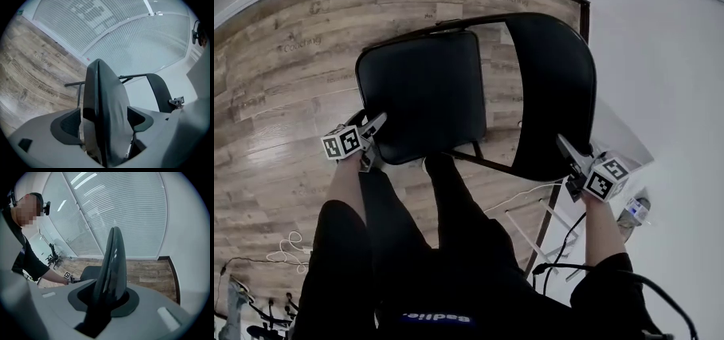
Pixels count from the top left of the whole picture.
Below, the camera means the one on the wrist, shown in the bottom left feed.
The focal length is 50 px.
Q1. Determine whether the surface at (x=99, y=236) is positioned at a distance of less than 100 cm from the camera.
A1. Yes.

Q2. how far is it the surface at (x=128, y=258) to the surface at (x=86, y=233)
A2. 97.5 cm.

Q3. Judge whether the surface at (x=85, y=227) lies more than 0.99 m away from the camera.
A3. No.

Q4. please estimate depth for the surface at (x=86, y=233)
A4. 85.8 cm.

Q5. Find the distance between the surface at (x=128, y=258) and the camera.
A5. 98.8 cm.

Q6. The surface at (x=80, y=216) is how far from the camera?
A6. 62.8 cm.

